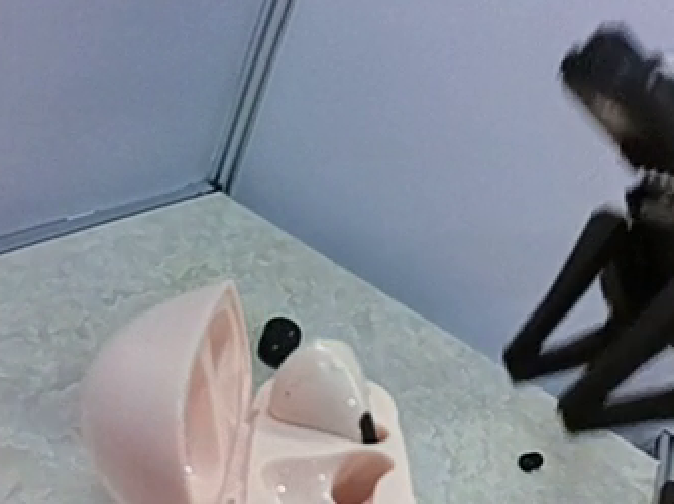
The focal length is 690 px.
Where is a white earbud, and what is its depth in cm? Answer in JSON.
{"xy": [319, 384], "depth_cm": 8.5}
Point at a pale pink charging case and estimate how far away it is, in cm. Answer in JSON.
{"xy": [188, 450], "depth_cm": 7.2}
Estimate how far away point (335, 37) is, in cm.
91.9
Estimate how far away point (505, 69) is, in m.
0.811
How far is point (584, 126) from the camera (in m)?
0.778
